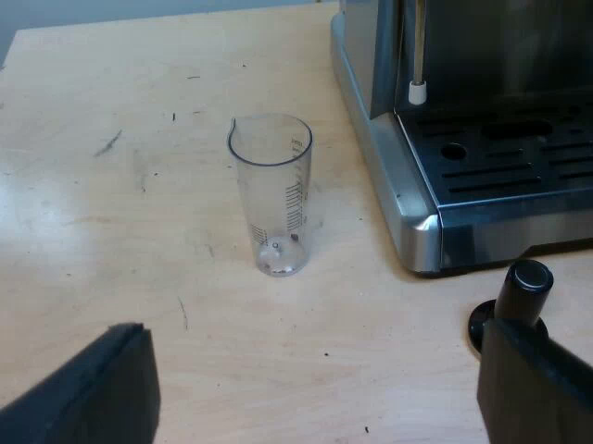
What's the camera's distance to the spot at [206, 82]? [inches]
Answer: 22.9 in
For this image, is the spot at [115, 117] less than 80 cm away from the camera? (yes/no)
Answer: yes
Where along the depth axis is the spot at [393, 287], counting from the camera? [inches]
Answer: 15.8 in
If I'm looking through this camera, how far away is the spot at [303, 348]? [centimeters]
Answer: 37.0 cm
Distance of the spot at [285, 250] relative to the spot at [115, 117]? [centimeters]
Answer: 25.9 cm
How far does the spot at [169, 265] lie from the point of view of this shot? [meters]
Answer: 0.420 m
